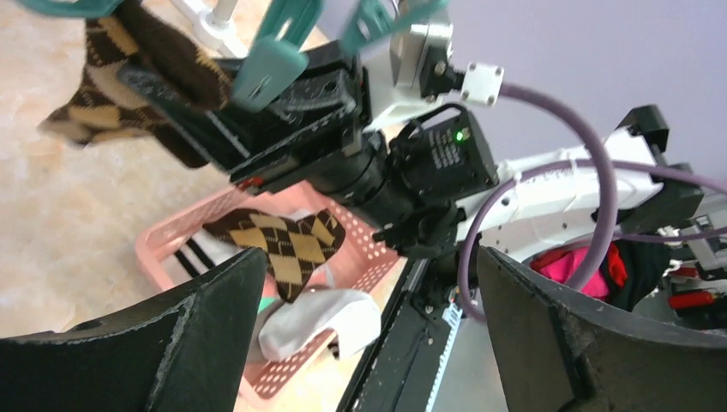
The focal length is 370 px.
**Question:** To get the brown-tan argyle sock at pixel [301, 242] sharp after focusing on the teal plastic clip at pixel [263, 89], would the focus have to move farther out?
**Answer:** yes

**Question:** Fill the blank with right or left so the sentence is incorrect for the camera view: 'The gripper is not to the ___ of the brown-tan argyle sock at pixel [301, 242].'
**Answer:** right

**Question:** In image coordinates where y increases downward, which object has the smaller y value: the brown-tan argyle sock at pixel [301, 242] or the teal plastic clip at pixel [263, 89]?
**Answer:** the teal plastic clip

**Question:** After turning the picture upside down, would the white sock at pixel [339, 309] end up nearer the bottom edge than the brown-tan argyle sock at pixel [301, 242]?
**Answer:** no

